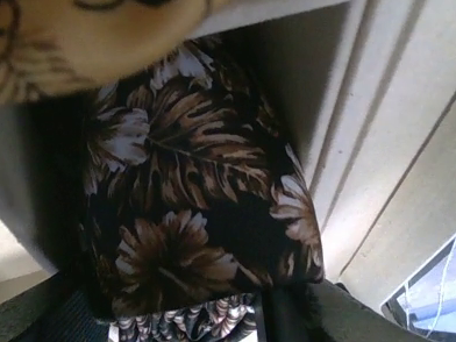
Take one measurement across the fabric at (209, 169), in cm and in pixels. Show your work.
Physical size ≈ 3.9 cm
Opposite edges: (85, 195), (293, 153)
Size in pixels = √((293 − 85)² + (195 − 153)²) = 212 px
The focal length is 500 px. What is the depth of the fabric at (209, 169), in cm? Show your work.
Distance = focal length × physical size ÷ size in pixels = 500 × 3.9 ÷ 212 = 9.2 cm
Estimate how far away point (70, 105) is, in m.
0.105
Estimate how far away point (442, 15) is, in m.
0.077
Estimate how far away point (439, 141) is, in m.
0.115
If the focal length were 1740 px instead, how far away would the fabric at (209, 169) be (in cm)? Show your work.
Distance = focal length × physical size ÷ size in pixels = 1740 × 3.9 ÷ 212 = 32.0 cm
